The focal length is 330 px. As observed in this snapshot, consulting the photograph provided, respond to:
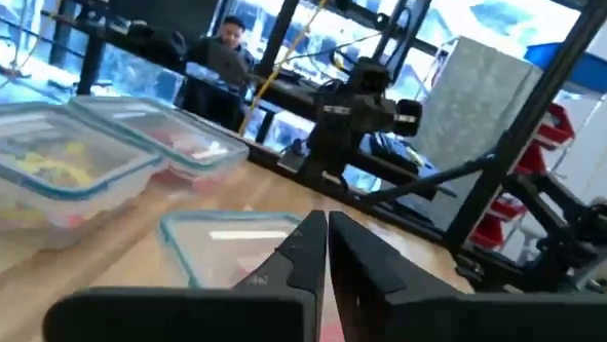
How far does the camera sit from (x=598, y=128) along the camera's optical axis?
10.351 feet

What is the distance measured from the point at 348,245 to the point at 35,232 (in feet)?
1.165

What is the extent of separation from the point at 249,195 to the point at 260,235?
25.3cm

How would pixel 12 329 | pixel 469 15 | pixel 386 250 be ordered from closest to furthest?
pixel 386 250
pixel 12 329
pixel 469 15

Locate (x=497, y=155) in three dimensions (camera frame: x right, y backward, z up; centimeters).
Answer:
(42.6, -73.4, 3.4)

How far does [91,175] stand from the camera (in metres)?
0.349

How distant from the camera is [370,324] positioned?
7.0 centimetres

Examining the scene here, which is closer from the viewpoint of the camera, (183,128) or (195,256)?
(195,256)

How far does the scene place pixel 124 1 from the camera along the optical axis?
2559mm

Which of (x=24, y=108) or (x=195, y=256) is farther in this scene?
(x=24, y=108)

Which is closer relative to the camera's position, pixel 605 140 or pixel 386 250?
pixel 386 250

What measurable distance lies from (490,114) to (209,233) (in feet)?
10.459

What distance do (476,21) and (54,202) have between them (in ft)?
10.775

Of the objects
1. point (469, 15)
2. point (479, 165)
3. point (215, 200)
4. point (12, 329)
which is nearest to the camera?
point (12, 329)

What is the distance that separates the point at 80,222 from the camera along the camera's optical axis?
33.1cm

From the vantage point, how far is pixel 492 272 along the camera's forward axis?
0.777 meters

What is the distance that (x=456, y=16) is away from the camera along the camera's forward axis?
9.259 ft

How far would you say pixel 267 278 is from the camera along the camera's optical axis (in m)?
0.062

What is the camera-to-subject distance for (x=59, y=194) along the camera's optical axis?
0.937 feet

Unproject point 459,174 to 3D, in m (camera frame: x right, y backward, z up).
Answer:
(0.362, -0.775, -0.007)

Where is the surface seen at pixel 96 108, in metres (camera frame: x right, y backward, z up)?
(-0.306, -0.481, 0.092)

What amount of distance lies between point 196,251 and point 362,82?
434 millimetres

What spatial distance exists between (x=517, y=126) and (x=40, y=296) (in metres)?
0.833
